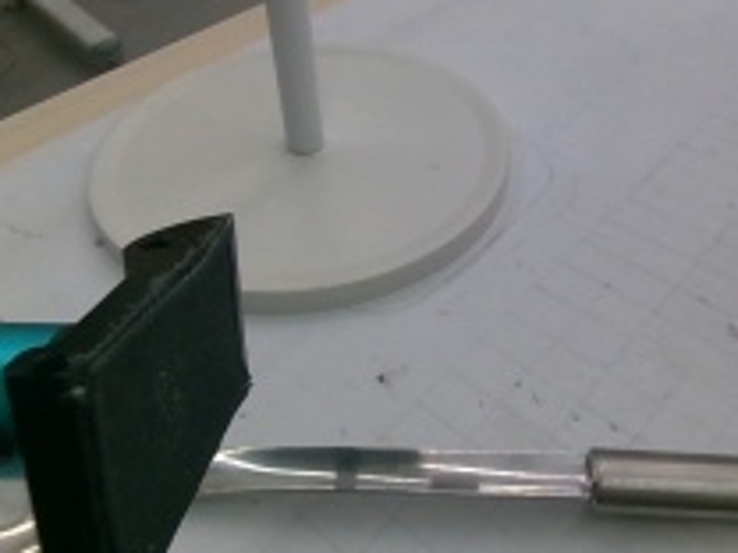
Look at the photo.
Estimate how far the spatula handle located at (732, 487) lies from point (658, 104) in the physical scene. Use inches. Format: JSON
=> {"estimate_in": 9.9}
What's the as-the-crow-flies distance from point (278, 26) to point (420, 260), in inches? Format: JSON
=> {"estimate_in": 4.8}
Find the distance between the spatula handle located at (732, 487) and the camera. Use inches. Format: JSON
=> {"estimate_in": 9.6}
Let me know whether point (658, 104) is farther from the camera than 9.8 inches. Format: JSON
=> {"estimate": true}
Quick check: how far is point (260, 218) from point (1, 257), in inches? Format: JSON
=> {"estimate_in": 4.7}
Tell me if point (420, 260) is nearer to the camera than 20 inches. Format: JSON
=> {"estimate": true}
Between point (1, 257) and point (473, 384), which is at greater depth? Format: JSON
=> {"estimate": "point (1, 257)"}
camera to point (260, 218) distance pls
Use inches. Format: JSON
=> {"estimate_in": 14.1}
